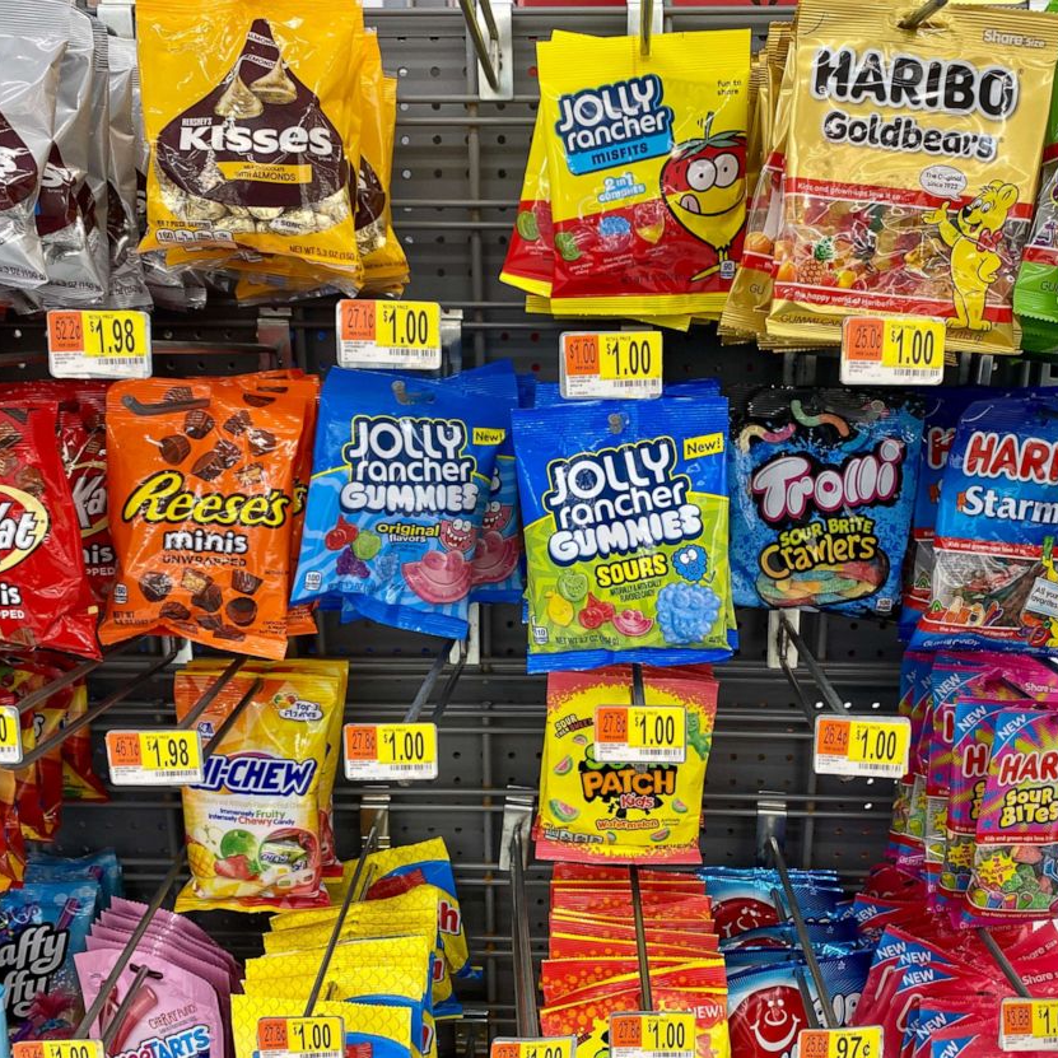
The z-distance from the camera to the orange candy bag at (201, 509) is 883 mm.
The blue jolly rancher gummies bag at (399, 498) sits 882 mm from the camera.
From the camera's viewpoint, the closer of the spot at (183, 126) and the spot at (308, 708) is the spot at (183, 126).
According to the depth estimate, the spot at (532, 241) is 891 mm from the camera.
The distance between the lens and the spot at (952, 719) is 902 mm.
